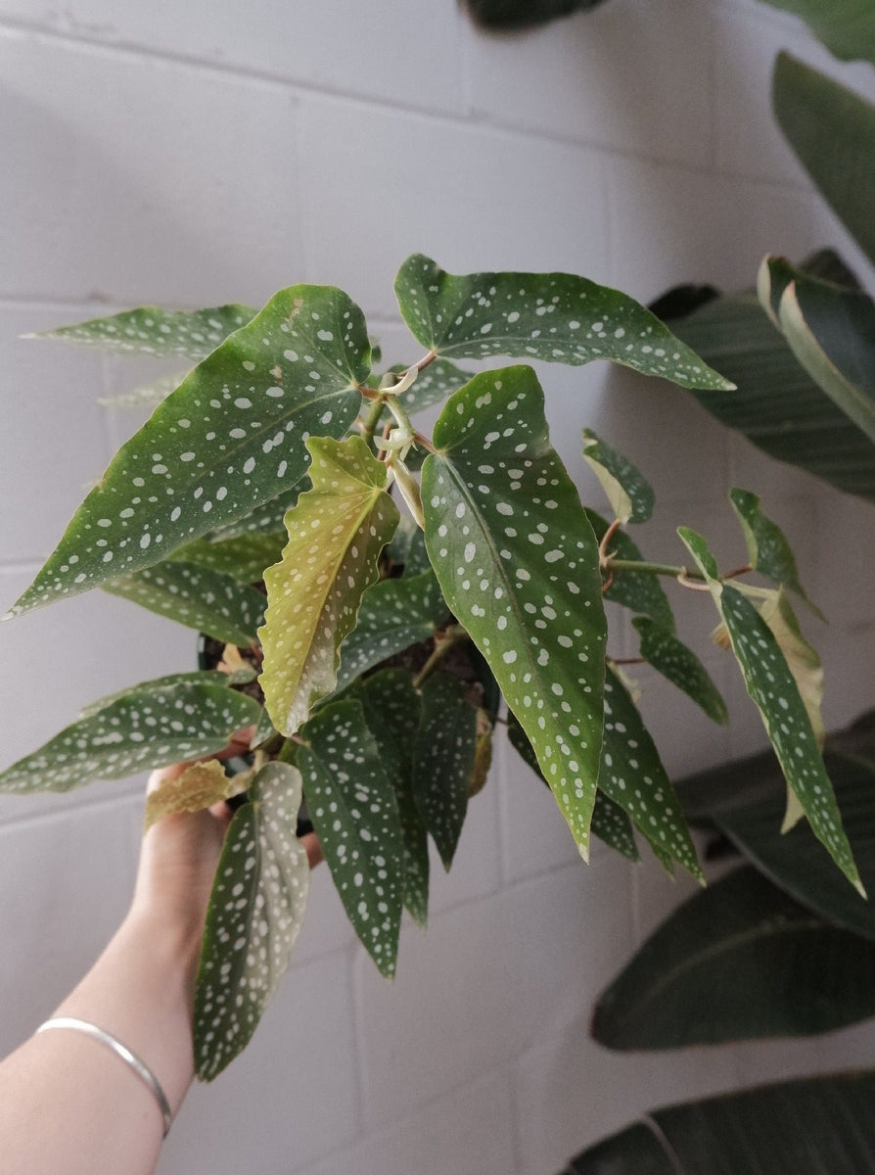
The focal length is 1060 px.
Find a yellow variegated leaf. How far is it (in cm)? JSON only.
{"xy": [322, 575], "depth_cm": 33.5}
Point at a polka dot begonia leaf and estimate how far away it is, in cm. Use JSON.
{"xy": [521, 575], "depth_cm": 32.0}
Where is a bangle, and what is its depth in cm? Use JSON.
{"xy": [119, 1053], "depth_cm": 46.3}
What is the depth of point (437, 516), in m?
0.326
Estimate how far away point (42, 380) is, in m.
0.568
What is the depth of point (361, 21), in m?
0.635
